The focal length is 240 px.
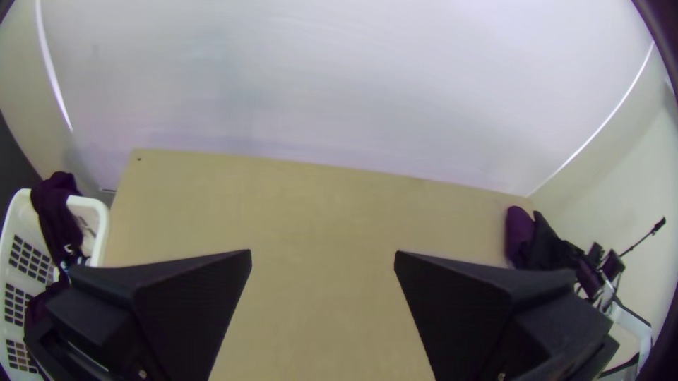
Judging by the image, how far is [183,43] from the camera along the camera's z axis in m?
0.330

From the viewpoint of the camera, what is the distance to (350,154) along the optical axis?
61.5cm

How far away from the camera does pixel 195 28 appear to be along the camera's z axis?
0.312 metres

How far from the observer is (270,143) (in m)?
0.564

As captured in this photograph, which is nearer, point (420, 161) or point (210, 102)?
point (210, 102)

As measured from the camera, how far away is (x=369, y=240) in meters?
0.405

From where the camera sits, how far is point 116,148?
0.505m

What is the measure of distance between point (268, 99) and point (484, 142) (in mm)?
598

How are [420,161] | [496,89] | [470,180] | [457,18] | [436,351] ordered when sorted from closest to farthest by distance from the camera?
[436,351] → [457,18] → [496,89] → [420,161] → [470,180]

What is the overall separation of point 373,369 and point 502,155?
2.419 feet

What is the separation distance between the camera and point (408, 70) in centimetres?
42.0

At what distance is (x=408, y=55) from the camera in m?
0.390

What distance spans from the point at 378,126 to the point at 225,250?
420mm

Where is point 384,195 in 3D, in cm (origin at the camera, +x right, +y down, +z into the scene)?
(12.3, 0.2, 46.8)

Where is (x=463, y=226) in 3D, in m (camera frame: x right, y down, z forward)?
(0.324, 0.073, 0.487)

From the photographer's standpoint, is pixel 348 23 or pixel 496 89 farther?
pixel 496 89

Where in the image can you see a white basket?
(99, 219)

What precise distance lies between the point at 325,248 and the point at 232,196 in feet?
0.567
